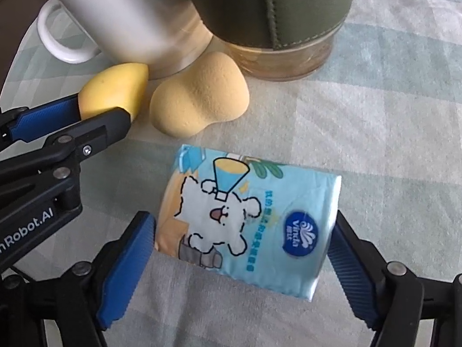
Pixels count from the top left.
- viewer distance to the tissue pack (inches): 4.1
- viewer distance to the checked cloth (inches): 5.1
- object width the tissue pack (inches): 2.0
